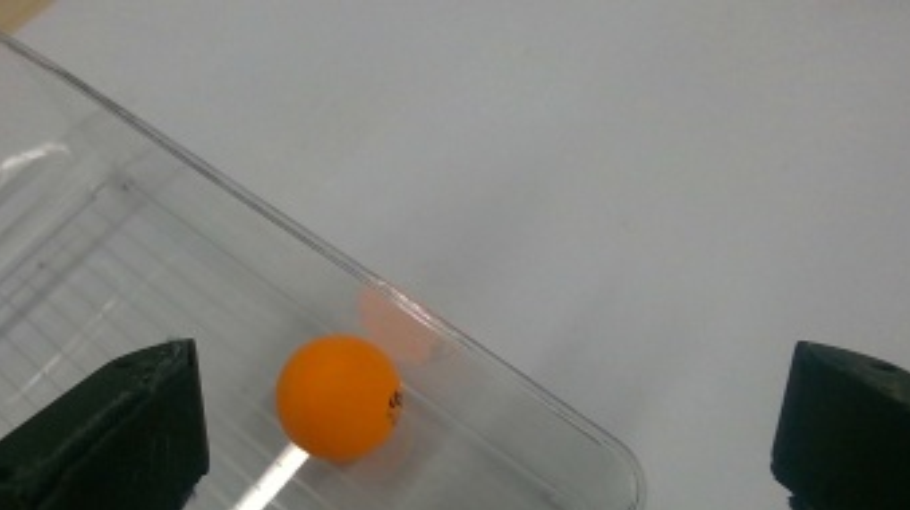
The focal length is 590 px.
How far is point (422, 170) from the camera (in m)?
0.26
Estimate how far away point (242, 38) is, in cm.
30.6
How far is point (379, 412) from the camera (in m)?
0.18
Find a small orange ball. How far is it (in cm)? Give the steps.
Position in the image: (339, 382)
Edge pixels: (277, 398), (401, 398)
Span in the image = 401 - 277 = 124 px
True span: about 3.8 cm
Depth = focal length * true span / span in the image = 590 * 3.8 / 124 = 18.1 cm
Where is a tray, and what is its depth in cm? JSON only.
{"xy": [71, 248], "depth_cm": 26.0}
